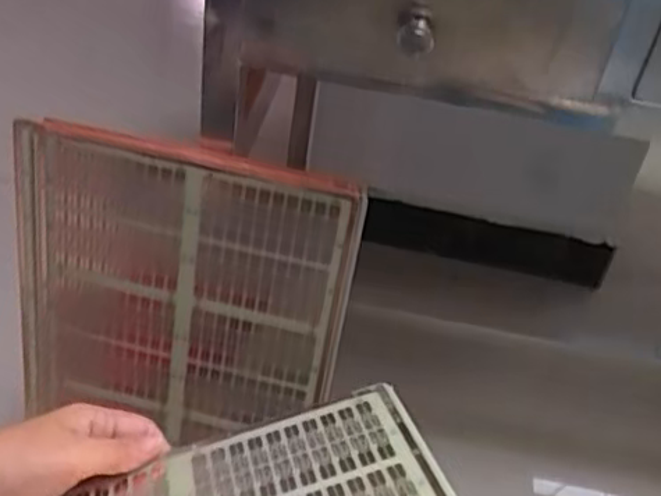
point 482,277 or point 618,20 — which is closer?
point 618,20

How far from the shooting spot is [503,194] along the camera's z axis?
1.277m

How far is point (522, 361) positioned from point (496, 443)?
12.7cm

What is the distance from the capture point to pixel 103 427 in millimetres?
459

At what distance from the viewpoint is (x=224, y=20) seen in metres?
0.560

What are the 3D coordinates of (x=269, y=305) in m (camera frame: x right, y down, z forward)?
(-0.052, 0.049, 0.660)

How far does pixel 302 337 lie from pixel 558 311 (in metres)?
0.709

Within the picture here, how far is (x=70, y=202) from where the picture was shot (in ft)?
2.137

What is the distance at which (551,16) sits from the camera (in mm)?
553

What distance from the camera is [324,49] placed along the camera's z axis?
25.75 inches

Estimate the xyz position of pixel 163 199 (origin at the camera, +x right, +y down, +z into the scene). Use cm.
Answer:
(-13.8, -4.0, 63.9)

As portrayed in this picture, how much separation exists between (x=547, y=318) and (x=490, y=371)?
233 mm

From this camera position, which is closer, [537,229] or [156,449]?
[156,449]

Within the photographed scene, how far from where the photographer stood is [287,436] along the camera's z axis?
0.464 m

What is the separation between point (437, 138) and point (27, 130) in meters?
0.656

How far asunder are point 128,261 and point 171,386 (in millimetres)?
131

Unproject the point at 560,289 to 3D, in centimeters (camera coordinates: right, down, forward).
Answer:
(37.8, 6.8, 130.0)

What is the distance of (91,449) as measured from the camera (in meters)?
0.439

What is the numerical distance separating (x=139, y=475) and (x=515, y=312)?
878mm

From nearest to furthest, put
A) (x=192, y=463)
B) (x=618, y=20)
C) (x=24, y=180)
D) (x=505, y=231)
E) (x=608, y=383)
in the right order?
(x=192, y=463) < (x=618, y=20) < (x=24, y=180) < (x=608, y=383) < (x=505, y=231)

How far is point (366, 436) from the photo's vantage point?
0.450 meters

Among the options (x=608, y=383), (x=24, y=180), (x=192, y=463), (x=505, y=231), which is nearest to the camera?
(x=192, y=463)
